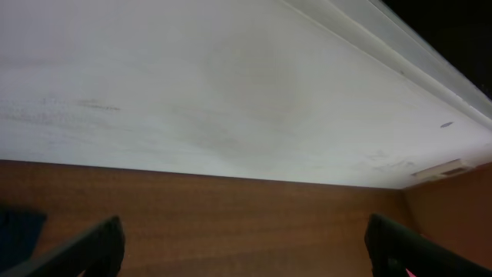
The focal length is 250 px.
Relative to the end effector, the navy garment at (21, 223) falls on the left.
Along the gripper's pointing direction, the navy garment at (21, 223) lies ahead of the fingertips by 15 cm.
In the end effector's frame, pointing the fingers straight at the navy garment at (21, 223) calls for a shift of 28 cm left and 15 cm down.
